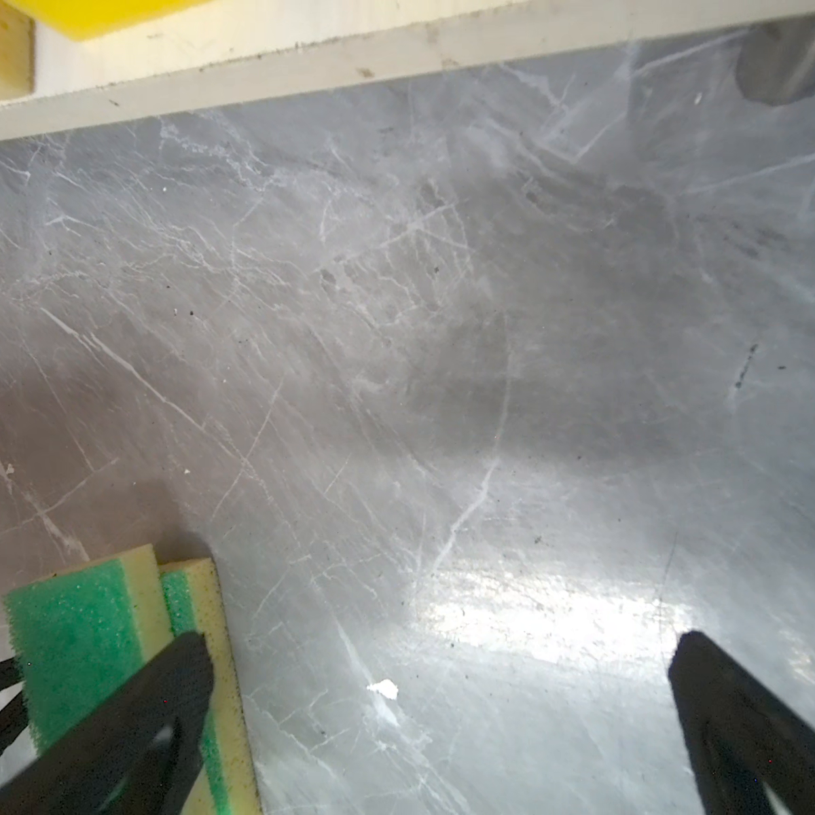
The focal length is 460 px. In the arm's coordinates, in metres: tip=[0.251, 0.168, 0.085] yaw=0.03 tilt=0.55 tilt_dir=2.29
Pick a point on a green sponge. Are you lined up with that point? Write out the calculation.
Green sponge: at (88, 618)
Where the gripper would land: (517, 535)
Offset right in the image ≈ -0.164 m
Offset up in the image ≈ -0.038 m
Image right, in the arm's axes = (cos(yaw), sin(yaw)) = (cos(0.03), sin(0.03)) = (1.000, 0.030)
Image up, in the arm's axes = (-sin(yaw), cos(yaw)) = (-0.030, 1.000)
Move = offset right × image right + offset up × image up = -0.164 × (1.000, 0.030) + (-0.038) × (-0.030, 1.000) = (-0.163, -0.043) m
New position = tip + move = (0.251, 0.168) + (-0.163, -0.043) = (0.088, 0.125) m
Length of the move = √((-0.163)² + (-0.043)²) = 0.169 m
Lined up (within 0.02 m)? 0.169 ≥ 0.02, so no
